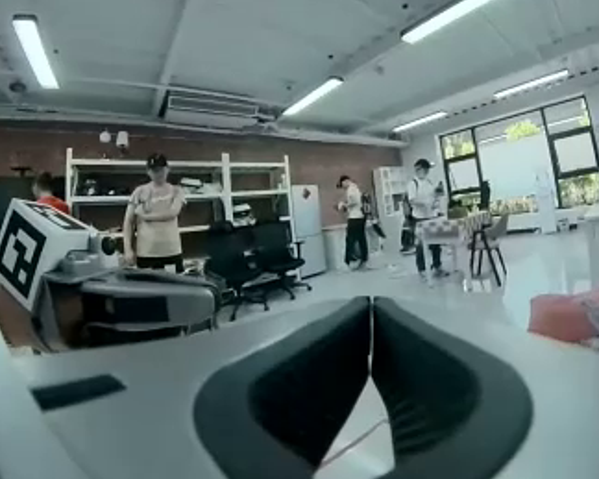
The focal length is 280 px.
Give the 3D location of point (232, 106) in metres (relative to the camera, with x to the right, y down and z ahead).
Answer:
(-1.045, -1.839, 3.732)

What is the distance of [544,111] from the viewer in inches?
130.66

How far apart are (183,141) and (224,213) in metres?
1.34

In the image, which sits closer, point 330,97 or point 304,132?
point 330,97

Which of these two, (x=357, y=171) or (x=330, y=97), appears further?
(x=357, y=171)

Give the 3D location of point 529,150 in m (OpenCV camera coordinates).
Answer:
(4.073, -1.381, 3.665)

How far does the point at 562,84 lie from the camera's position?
286.4 centimetres

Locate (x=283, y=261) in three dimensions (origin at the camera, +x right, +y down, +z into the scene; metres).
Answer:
(-0.218, 0.309, 4.017)

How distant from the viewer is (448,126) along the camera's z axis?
14.119 ft

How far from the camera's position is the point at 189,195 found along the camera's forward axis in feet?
12.03

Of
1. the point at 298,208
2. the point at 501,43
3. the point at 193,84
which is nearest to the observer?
the point at 501,43

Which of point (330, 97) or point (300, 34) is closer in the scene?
point (300, 34)

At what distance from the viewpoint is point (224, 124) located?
4171 millimetres

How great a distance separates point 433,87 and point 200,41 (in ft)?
11.61

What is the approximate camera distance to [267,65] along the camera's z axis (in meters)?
3.00

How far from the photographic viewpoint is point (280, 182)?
4.46 m

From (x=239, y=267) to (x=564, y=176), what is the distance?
5.68 metres

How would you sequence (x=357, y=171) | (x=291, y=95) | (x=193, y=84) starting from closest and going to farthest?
(x=193, y=84) → (x=291, y=95) → (x=357, y=171)

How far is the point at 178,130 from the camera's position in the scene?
4.04 metres

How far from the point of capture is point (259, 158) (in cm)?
465.7

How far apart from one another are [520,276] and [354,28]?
3.41 metres

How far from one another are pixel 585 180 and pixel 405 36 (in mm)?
4534

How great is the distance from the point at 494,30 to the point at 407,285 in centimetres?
337.2
